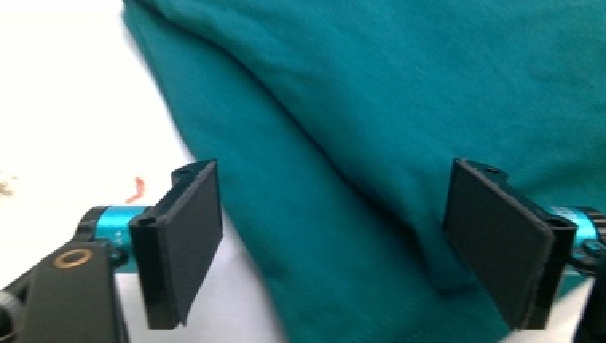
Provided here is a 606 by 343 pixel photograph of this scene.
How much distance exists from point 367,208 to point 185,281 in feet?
0.17

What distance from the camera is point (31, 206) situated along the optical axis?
0.378ft

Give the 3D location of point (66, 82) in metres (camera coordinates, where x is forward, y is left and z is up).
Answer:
(0.146, 0.100, 0.038)

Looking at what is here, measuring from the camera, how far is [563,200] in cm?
10.1

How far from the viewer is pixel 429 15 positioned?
0.524 ft

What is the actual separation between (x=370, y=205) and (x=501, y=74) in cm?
8.7

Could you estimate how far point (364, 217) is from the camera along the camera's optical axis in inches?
3.84

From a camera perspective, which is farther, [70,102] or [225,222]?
[70,102]

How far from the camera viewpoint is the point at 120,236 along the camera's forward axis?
7.2 centimetres

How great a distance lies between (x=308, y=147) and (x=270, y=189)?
0.77 inches

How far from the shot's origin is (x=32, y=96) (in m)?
0.14

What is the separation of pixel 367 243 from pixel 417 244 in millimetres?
13

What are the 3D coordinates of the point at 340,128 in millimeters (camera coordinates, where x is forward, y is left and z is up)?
(104, -11, 13)

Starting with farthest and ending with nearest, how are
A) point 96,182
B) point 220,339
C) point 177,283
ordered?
1. point 96,182
2. point 220,339
3. point 177,283

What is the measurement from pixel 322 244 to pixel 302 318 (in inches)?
0.77

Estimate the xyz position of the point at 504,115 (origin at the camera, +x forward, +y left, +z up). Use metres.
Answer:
(0.122, -0.071, 0.020)

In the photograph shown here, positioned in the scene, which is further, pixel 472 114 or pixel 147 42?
pixel 147 42

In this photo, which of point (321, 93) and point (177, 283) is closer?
point (177, 283)

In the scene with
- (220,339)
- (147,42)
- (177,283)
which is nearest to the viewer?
(177,283)

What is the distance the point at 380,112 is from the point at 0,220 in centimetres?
12.9

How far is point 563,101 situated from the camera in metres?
0.13

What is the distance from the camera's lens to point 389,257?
3.60 inches

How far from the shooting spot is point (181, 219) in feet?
0.23
